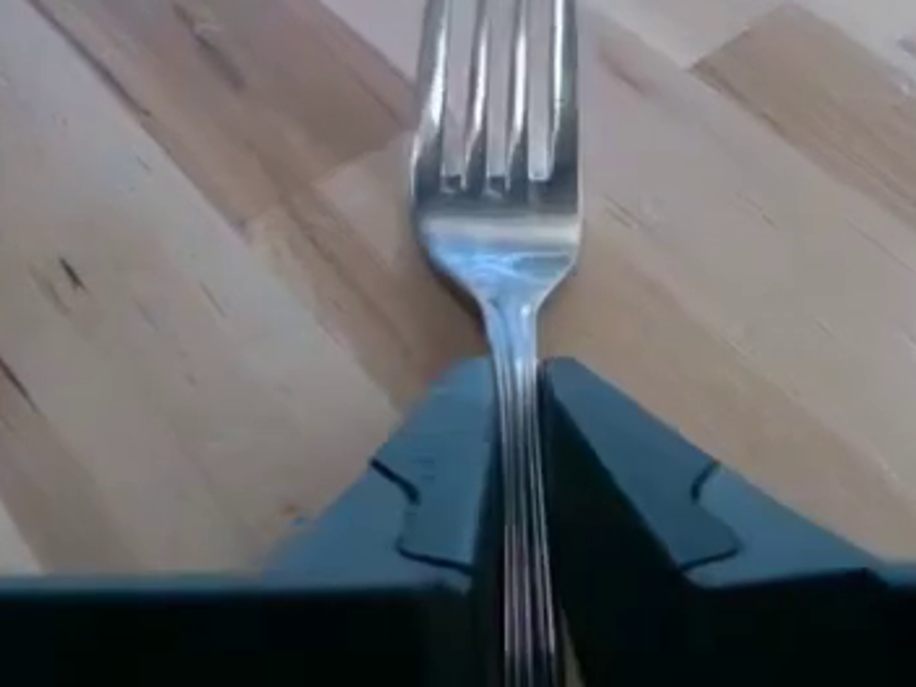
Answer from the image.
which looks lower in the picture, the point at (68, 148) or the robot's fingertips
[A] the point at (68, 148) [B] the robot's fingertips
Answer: B
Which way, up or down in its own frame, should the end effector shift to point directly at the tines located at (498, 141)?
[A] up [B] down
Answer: A
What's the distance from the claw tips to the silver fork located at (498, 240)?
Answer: 2.3 centimeters
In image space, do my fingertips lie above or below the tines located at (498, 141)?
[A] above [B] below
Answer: B
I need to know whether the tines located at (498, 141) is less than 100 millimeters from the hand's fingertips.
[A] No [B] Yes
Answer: B
